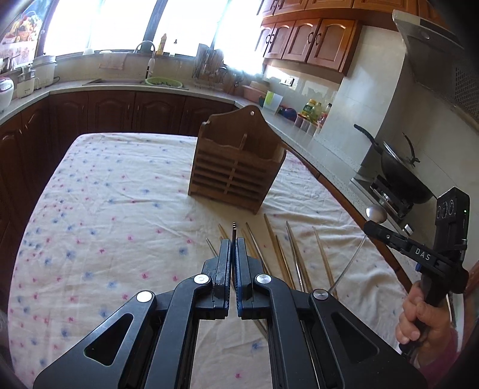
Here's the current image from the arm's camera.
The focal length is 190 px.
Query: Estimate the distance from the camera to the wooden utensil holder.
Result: It's roughly 31.2 centimetres from the lens.
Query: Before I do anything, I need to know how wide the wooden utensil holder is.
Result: 14.5 centimetres, roughly.
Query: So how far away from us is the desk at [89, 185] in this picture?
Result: The desk sits about 27.3 centimetres away.
